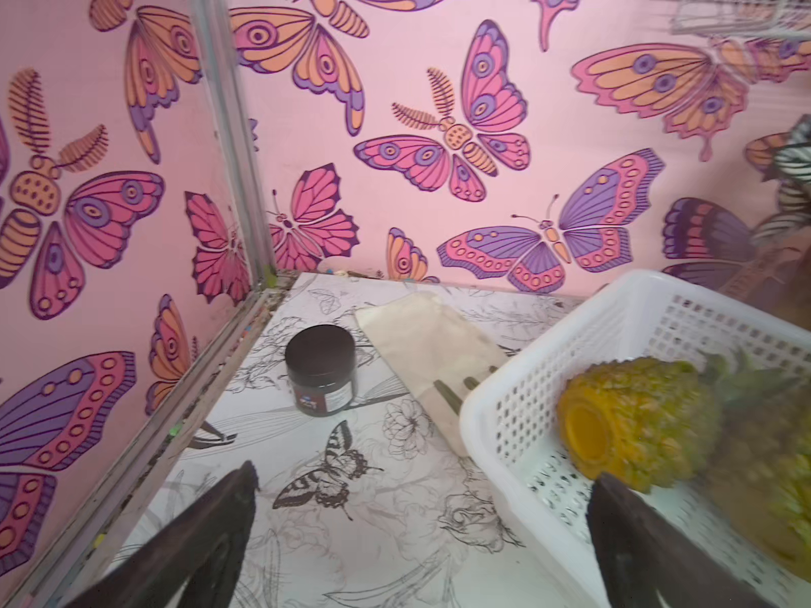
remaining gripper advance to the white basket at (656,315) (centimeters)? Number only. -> 30.0
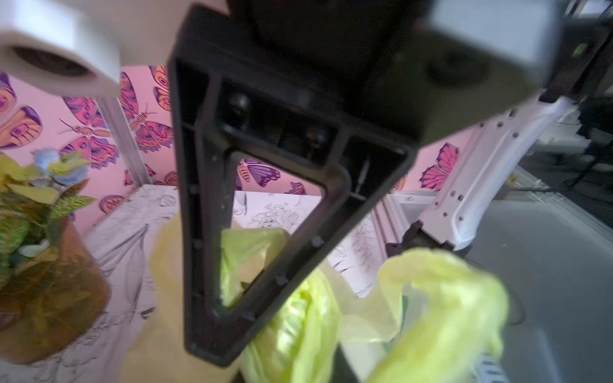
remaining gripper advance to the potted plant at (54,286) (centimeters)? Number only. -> 15.3
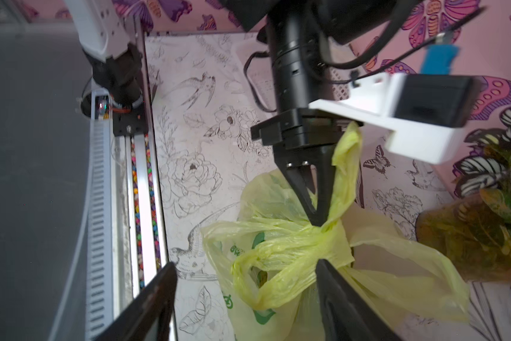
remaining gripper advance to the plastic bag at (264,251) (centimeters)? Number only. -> 6.6
